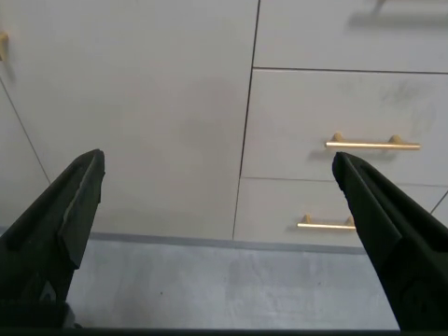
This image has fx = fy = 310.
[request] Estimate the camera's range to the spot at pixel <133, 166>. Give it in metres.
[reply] Around 0.534 m.
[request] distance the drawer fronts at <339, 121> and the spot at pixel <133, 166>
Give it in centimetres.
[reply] Around 34.6 cm.
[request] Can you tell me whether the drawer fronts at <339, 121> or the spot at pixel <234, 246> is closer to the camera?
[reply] The drawer fronts at <339, 121>.
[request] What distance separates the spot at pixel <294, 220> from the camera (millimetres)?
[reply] Around 633 mm.
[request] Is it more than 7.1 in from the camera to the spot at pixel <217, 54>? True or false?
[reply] True.
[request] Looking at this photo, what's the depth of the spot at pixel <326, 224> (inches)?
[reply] Around 24.6 in.
